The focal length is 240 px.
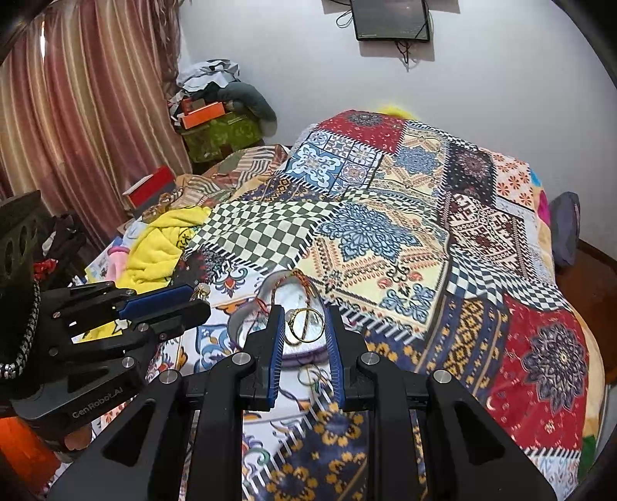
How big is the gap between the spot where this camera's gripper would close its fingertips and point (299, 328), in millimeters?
98

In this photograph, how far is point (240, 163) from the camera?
1.059 meters

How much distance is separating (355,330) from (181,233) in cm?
44.7

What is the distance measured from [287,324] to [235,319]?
0.173 ft

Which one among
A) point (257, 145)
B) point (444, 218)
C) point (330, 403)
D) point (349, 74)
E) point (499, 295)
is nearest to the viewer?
point (330, 403)

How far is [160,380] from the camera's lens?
62 millimetres

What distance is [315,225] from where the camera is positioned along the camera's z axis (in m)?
0.307

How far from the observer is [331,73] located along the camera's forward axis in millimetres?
1119

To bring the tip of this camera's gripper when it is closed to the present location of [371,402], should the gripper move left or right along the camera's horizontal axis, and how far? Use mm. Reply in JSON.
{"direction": "right", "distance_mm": 22}

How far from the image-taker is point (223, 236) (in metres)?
0.332

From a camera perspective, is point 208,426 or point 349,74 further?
point 349,74

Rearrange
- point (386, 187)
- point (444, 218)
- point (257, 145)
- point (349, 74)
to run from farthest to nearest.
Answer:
1. point (257, 145)
2. point (349, 74)
3. point (386, 187)
4. point (444, 218)

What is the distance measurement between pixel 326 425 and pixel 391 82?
145.8 centimetres

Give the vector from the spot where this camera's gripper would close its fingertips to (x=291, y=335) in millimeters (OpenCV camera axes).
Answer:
(-10, 40, 87)

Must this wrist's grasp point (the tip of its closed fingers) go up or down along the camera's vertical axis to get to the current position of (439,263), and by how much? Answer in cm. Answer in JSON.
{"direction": "up", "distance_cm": 2.6}

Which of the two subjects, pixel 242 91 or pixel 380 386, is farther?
pixel 242 91

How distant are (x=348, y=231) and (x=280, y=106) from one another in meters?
1.565

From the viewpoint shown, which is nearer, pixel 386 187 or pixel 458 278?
pixel 458 278

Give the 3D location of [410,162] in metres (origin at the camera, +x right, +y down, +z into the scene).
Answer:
(0.282, -0.238, 0.533)

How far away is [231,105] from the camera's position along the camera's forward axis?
1.318 m

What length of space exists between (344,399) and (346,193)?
0.475 meters

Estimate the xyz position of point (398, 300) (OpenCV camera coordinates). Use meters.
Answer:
(0.100, 0.047, 0.226)

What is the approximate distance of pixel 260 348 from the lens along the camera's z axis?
0.086m

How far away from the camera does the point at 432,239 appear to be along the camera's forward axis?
0.308 meters

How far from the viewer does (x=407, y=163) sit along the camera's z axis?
1.745ft

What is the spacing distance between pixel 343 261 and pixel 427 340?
0.430ft

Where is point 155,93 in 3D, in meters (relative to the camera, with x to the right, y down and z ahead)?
(-1.117, -1.238, 1.248)
